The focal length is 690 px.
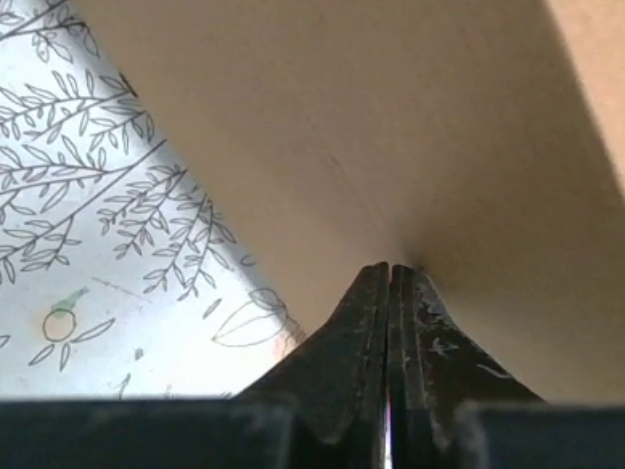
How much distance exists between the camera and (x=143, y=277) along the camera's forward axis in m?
0.202

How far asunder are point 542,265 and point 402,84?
37 millimetres

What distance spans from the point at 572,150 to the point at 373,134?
0.038 meters

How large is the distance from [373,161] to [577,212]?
0.129 feet

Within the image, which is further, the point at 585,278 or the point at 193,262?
the point at 193,262

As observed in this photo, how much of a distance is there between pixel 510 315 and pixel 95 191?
119 millimetres

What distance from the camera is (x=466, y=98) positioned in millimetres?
96

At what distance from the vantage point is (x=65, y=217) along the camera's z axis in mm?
189

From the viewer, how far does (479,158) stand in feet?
0.335

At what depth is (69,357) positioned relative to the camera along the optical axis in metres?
0.193

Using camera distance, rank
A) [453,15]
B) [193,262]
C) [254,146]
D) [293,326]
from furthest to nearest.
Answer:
[293,326]
[193,262]
[254,146]
[453,15]

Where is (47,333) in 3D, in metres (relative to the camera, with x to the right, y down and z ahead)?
(-0.067, 0.025, 0.189)

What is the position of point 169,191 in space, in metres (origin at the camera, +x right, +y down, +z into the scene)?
(-0.040, -0.012, 0.204)

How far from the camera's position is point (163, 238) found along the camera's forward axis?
204mm

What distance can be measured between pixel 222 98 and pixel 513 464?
125mm

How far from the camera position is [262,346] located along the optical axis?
225 millimetres

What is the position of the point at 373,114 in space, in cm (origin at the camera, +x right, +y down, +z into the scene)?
(1.0, -2.0, 11.4)

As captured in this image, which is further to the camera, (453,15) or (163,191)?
(163,191)

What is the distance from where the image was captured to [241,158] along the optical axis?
0.523 ft

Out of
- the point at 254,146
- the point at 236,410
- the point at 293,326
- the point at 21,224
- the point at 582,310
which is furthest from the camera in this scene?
the point at 293,326

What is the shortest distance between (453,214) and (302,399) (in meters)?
0.049

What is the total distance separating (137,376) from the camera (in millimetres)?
203

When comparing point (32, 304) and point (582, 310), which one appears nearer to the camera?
point (582, 310)
